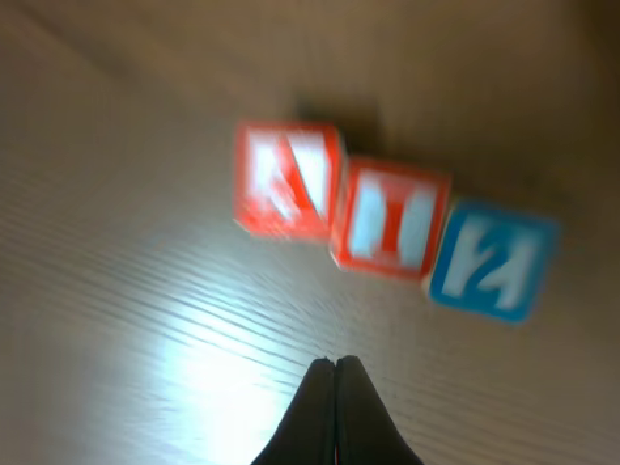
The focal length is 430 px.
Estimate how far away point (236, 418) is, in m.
0.171
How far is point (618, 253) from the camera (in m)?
0.149
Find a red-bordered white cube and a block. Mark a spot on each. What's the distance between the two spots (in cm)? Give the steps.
Red-bordered white cube: pixel (288, 164), depth ≈ 12.7 cm
Block: pixel (497, 244), depth ≈ 12.3 cm
Offset in the image plane ≈ 6.5 cm
Depth offset = 12.7 - 12.3 = 0.4 cm
Total distance = √(offset in the image plane² + depth offset²) = √(6.5² + 0.4²) = 6.5 cm
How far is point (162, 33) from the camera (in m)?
0.156
